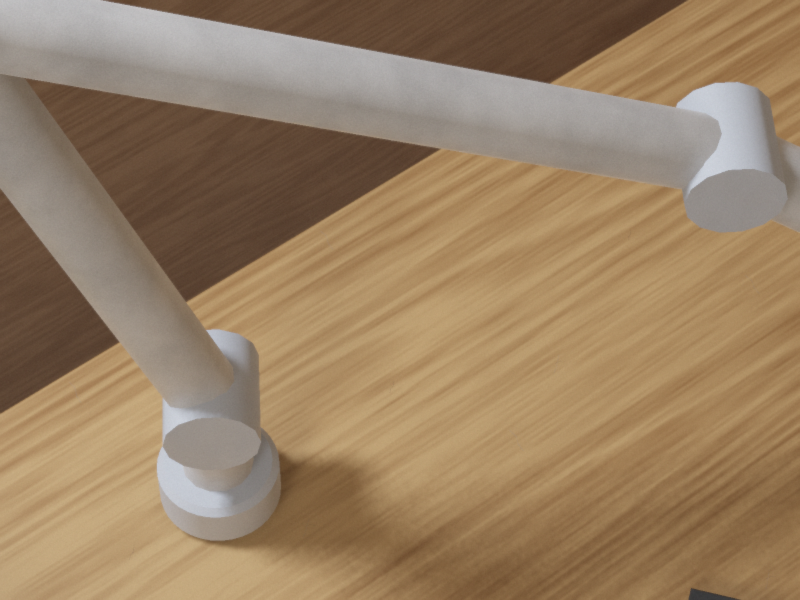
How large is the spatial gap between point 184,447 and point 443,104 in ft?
0.938

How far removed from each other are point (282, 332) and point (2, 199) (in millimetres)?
417

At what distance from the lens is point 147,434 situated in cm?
157.7

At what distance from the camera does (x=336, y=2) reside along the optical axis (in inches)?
81.21

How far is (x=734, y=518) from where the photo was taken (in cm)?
154.2

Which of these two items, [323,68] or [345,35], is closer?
[323,68]

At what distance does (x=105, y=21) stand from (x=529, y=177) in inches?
21.16

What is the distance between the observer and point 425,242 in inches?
65.55

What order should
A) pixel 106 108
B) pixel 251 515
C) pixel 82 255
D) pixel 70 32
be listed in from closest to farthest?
1. pixel 70 32
2. pixel 82 255
3. pixel 251 515
4. pixel 106 108

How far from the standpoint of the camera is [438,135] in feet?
4.258

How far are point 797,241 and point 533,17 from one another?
659mm

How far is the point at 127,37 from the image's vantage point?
121.6cm

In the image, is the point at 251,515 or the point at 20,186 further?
the point at 251,515

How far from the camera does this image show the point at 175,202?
2.108 m

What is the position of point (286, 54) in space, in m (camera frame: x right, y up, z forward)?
(-0.056, 0.121, 1.254)

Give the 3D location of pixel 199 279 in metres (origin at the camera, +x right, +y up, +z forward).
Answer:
(-0.175, 0.018, 2.211)

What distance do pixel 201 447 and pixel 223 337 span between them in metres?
0.065

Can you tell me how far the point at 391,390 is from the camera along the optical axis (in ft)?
5.238

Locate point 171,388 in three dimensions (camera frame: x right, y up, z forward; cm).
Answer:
(-12.8, -5.0, 142.2)

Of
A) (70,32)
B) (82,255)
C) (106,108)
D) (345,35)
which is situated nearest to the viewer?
(70,32)

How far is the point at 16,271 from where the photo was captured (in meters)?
2.030

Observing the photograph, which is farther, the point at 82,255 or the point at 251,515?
the point at 251,515

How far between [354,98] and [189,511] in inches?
13.55
